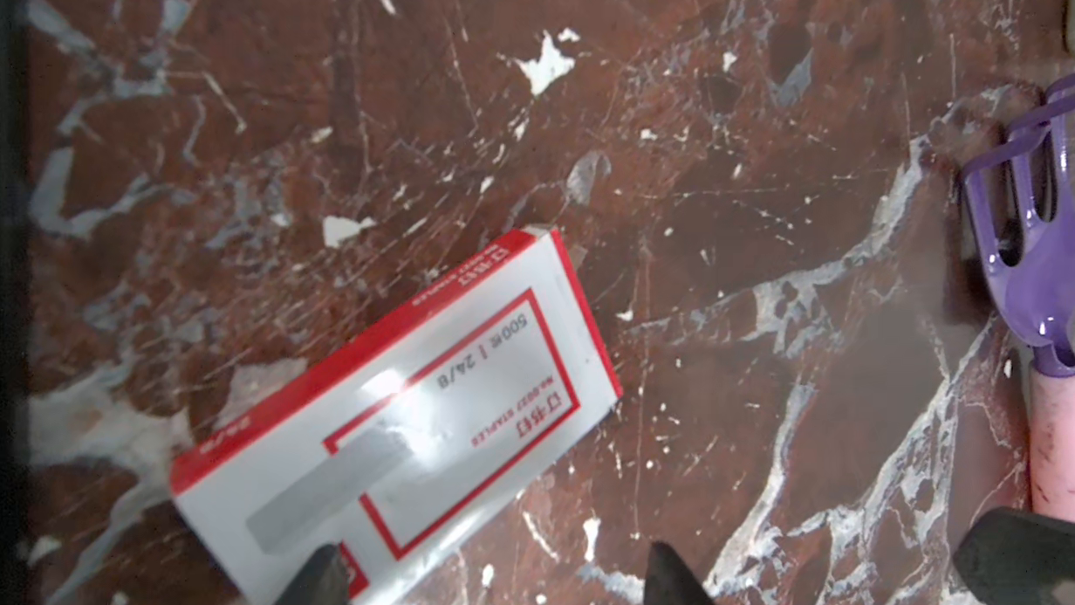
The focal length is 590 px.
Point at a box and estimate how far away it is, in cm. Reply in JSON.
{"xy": [393, 448], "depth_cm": 10.0}
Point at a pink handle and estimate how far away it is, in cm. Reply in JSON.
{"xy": [1068, 466], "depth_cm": 23.8}
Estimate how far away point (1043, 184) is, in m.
0.23
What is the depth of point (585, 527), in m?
0.14
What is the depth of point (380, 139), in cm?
10.2
